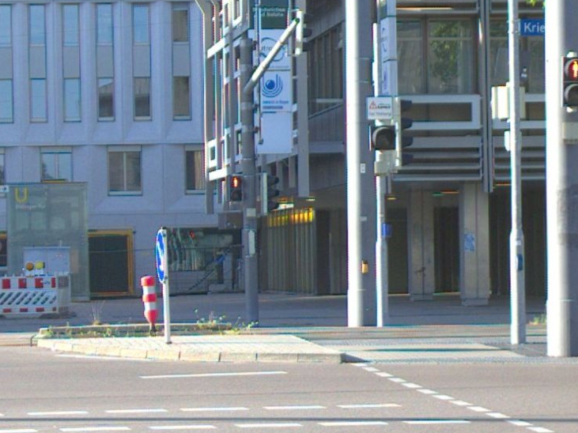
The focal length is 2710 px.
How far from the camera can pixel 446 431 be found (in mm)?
20382

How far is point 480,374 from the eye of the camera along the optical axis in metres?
26.8

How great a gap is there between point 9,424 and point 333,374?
244 inches

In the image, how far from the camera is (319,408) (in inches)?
904

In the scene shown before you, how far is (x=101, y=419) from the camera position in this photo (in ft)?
71.5

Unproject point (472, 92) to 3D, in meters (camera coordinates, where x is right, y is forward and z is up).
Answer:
(4.45, 65.93, 2.99)

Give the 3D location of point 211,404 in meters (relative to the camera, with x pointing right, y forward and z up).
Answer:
(-0.67, 23.44, -1.62)

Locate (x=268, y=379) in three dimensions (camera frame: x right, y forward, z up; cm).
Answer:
(-20, 2631, -158)

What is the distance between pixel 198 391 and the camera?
2487 centimetres

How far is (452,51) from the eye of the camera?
67.0 meters

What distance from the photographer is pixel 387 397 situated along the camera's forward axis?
2424 cm

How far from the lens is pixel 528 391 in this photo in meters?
24.6

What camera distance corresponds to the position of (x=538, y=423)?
21353mm
